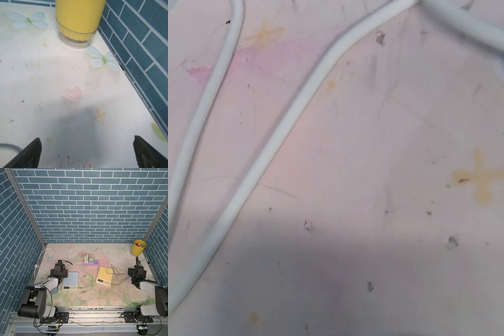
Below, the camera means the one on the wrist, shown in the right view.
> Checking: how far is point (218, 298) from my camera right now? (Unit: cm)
Close to 15 cm.
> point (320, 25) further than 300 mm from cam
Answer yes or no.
no
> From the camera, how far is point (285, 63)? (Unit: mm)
Estimated at 200 mm.
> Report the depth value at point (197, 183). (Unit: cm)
Roughly 18 cm from the viewpoint.
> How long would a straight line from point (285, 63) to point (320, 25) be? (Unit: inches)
That's roughly 1 in.
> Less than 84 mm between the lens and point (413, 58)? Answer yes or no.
no
